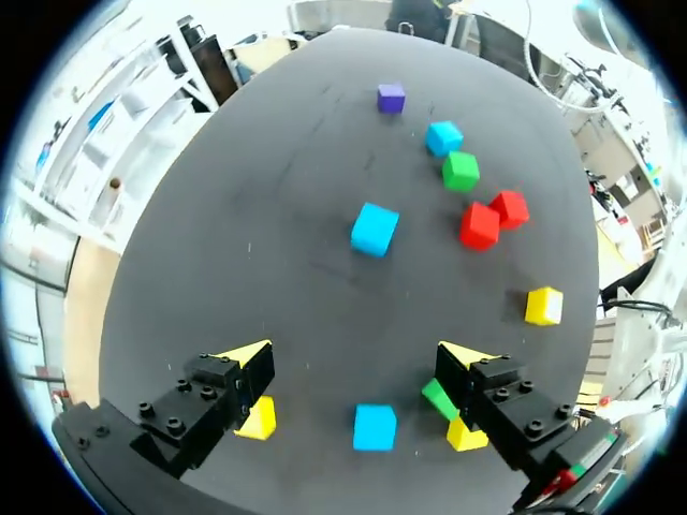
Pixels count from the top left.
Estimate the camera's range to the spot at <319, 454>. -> Estimated at 15.0 centimetres.
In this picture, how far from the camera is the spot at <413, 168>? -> About 22.7 centimetres.
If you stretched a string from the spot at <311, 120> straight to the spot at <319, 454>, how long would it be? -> roughly 37.7 centimetres
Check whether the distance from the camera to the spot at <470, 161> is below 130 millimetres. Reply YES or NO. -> NO
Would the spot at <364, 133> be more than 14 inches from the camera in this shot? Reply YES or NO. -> NO
